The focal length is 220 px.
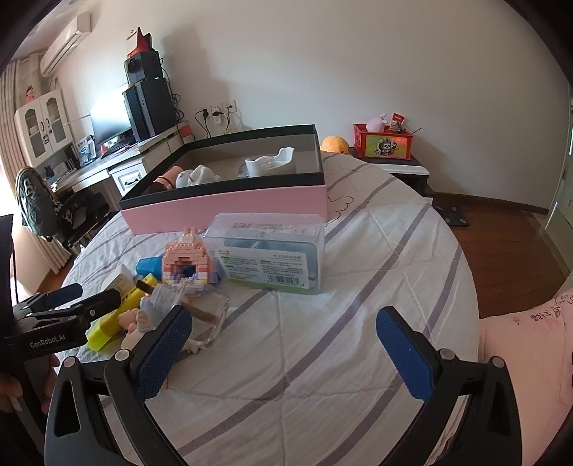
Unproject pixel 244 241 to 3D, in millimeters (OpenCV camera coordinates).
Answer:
(-26, -3, 150)

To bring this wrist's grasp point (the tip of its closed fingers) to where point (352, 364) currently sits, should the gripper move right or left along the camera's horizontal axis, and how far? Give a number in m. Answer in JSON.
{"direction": "right", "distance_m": 0.045}

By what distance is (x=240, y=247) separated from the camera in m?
0.155

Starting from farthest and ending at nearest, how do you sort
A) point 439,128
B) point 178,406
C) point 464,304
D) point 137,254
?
point 439,128, point 137,254, point 464,304, point 178,406

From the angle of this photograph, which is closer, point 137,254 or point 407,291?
point 407,291

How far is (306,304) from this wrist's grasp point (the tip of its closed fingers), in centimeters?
4.1

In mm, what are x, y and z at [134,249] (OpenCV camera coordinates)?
(-201, 6, 250)

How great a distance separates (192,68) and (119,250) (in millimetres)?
1413

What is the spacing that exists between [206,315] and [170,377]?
59 mm

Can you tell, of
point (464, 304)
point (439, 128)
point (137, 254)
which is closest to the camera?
point (464, 304)

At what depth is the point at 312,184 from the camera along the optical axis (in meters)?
0.212

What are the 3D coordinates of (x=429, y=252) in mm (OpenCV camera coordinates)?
(144, 6, 181)

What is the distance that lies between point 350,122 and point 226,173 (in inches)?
45.79

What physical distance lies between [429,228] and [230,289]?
0.711 feet

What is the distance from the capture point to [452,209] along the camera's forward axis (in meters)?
1.306

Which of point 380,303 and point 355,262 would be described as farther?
point 355,262

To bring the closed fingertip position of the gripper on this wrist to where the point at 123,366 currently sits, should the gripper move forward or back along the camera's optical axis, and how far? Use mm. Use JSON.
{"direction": "back", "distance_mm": 75}

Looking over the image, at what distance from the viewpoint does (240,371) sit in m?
0.131

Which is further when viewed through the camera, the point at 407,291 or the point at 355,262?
the point at 355,262

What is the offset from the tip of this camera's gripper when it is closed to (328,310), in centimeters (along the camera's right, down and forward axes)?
(3.3, 1.2, 2.9)

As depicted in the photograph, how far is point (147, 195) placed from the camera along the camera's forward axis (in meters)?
0.238

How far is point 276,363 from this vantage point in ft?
0.438

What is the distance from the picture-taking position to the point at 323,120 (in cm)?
120.3

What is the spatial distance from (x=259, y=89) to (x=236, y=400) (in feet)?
4.755

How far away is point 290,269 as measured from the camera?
15.6 cm

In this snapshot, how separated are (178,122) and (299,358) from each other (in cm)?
160.6

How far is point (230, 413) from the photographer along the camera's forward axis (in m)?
0.108
